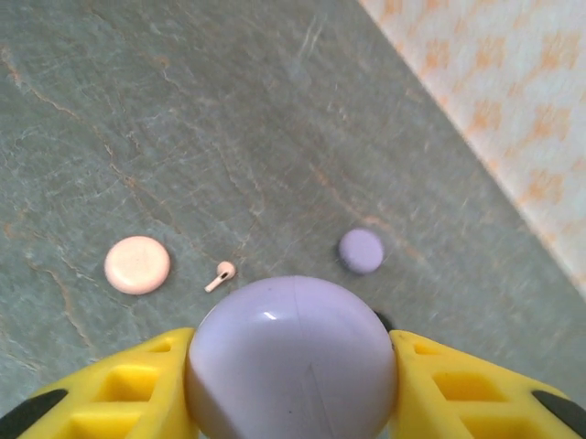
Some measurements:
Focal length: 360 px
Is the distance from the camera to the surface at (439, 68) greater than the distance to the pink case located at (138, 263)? yes
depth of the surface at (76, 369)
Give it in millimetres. about 255 mm
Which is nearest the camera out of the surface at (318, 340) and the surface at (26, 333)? the surface at (318, 340)
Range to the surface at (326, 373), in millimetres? about 71 mm
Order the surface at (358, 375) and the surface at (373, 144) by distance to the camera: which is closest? the surface at (358, 375)
